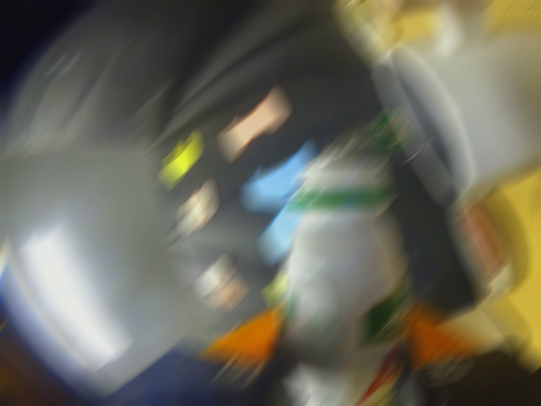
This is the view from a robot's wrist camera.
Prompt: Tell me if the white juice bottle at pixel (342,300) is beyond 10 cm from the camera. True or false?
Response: false

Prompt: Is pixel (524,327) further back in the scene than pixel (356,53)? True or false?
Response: false

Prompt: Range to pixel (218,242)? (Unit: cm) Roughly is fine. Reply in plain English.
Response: About 106 cm.

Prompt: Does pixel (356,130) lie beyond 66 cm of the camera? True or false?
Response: false

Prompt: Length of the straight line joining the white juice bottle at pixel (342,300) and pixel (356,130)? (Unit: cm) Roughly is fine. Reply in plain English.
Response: About 31 cm, straight-line.

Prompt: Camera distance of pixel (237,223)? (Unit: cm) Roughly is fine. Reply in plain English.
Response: 98 cm, roughly.

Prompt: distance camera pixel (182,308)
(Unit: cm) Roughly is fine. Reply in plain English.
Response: About 132 cm from the camera.

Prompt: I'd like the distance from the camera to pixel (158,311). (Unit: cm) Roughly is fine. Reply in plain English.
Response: Roughly 140 cm.

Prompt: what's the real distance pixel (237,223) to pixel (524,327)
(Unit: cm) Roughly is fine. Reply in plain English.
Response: Approximately 97 cm.

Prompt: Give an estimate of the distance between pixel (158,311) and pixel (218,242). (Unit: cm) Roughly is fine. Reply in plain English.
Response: I'd say 94 cm.

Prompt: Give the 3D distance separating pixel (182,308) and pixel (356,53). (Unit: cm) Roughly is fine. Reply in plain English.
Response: Around 172 cm.

